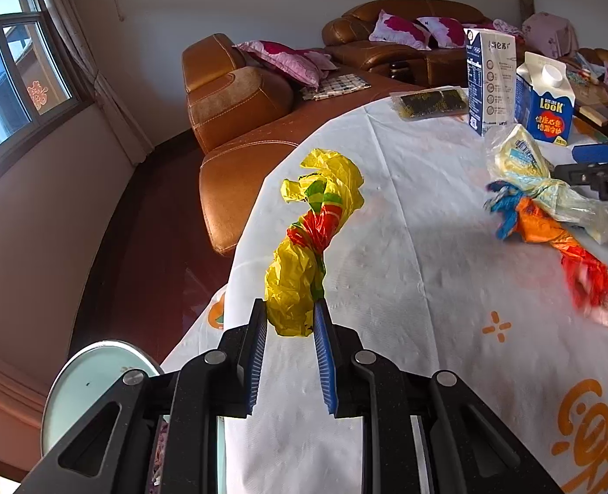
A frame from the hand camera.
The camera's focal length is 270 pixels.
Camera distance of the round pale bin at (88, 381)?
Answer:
19.6 cm.
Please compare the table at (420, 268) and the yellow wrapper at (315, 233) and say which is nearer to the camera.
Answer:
The yellow wrapper.
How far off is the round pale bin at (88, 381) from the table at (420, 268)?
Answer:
34.0 cm.
